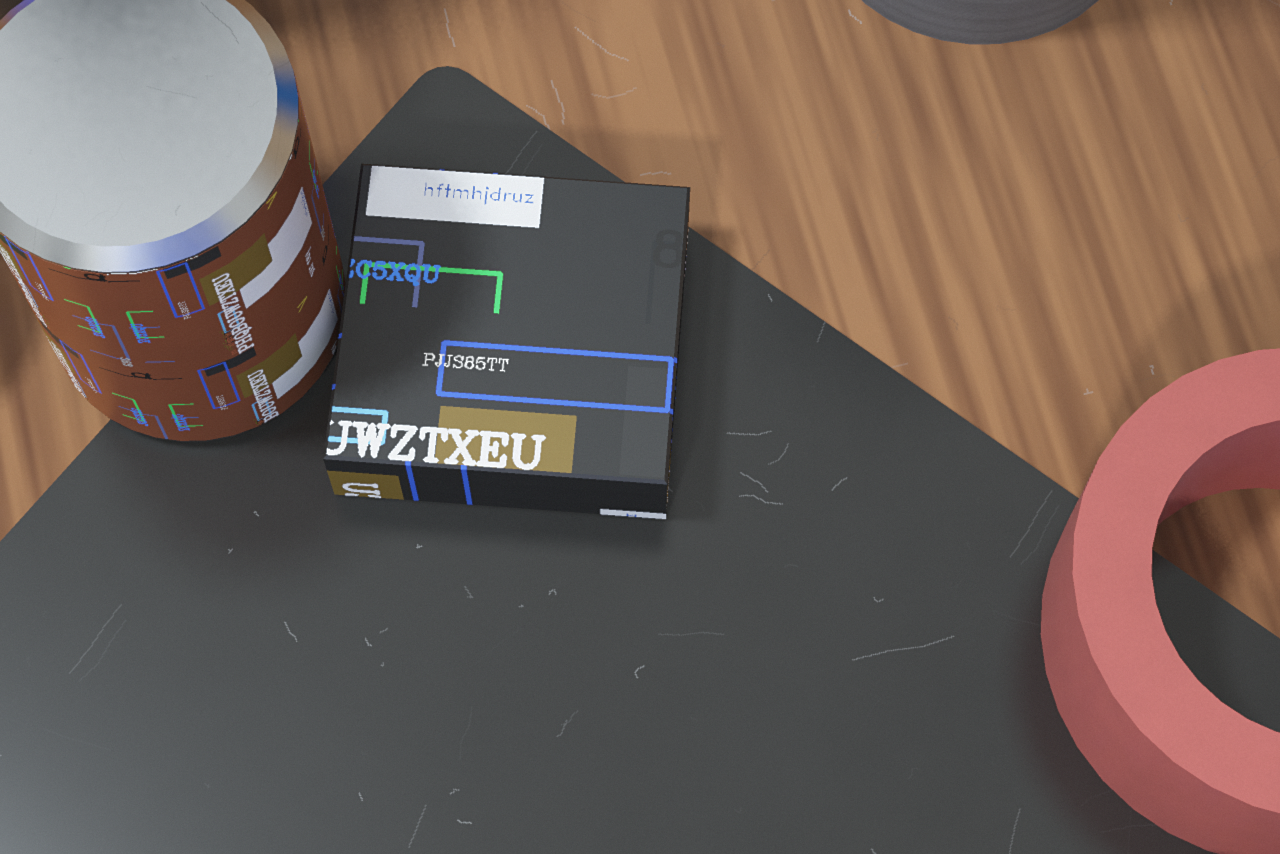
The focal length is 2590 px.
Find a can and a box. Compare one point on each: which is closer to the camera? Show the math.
Can: at (167, 210), depth ≈ 54.2 cm
Box: at (509, 341), depth ≈ 62.2 cm
Compare the depths: 54.2 < 62.2
Closer: can
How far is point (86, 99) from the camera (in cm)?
55.1
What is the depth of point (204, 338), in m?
0.58
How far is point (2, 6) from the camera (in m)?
0.67
